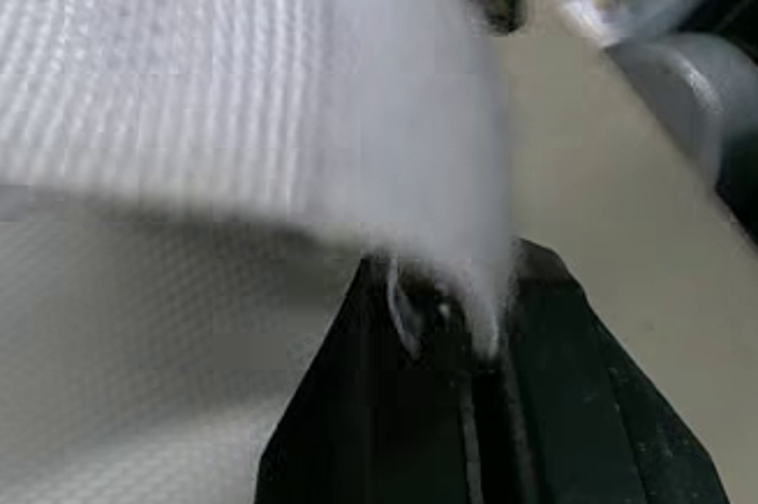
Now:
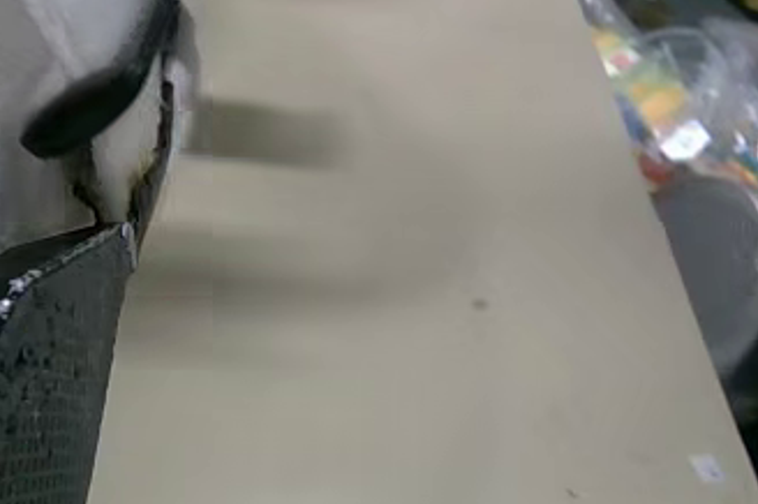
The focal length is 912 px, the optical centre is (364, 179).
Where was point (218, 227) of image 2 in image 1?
hidden
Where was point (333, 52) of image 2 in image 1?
hidden
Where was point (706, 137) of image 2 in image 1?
out of view
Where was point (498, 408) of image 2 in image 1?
hidden
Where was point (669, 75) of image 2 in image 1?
out of view
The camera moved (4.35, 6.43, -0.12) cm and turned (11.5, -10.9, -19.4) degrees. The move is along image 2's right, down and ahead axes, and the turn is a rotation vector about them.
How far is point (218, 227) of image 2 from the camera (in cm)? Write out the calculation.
Match in image 1: hidden, so can't triangulate
Depth ≈ 17.8 cm
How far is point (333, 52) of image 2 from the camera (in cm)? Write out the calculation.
Match in image 1: hidden, so can't triangulate
Depth ≈ 22.1 cm
